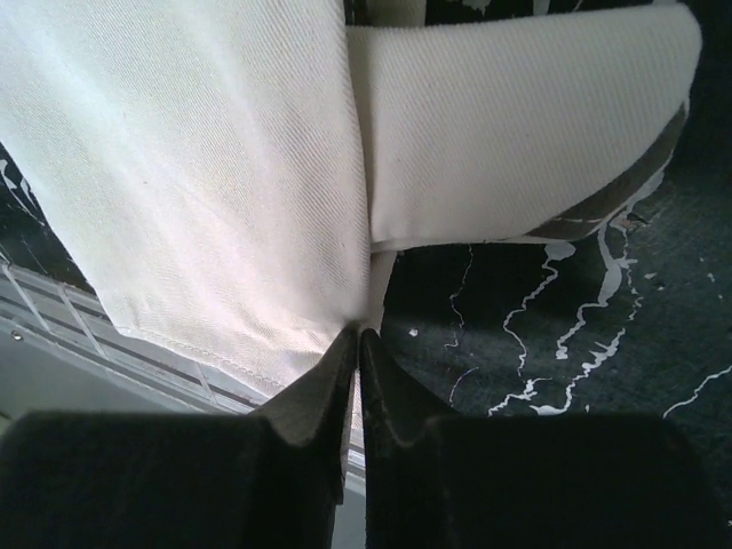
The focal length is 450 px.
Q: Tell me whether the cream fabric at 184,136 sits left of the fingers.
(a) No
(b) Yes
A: b
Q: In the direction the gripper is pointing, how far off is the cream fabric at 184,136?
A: 1.9 cm.
